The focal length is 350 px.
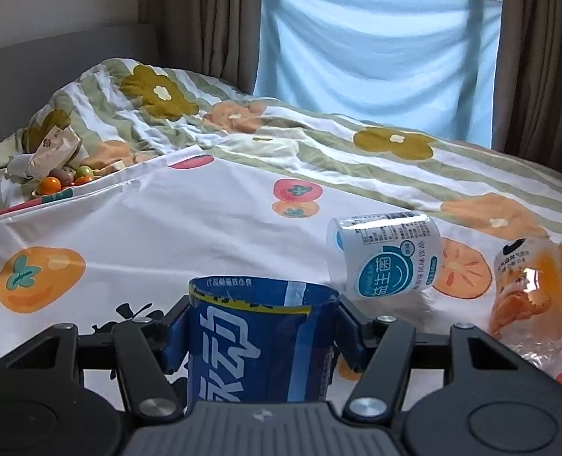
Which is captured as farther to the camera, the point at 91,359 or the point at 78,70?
the point at 78,70

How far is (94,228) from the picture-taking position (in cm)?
33.3

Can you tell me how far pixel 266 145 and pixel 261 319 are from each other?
976 millimetres

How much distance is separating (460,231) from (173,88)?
1.270m

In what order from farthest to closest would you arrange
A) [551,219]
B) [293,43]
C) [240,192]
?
1. [293,43]
2. [551,219]
3. [240,192]

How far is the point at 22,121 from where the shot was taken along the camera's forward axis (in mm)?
1014

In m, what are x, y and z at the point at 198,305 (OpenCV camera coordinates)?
(-0.027, 0.026, 0.114)

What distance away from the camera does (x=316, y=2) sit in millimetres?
1384

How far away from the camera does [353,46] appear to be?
142.6 centimetres

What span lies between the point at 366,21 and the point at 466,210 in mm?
1036

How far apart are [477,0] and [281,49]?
0.958 m

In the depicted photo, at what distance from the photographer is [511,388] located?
0.056 meters

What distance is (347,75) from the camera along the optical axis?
59.13 inches

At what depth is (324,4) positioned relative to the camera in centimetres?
137.8

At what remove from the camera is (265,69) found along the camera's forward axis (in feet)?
5.425

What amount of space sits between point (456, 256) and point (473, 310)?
0.075 metres

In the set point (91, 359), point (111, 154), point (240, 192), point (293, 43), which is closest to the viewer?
point (91, 359)

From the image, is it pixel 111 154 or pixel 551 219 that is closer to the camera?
pixel 551 219

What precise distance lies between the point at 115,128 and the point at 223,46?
76.5 centimetres

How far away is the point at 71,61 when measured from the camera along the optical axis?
1.142 metres

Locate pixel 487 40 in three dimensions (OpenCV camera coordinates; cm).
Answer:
(88.6, -77.7, 117.2)

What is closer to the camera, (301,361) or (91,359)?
(91,359)

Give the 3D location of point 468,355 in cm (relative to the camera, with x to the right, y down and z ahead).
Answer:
(4.5, 3.0, 7.3)
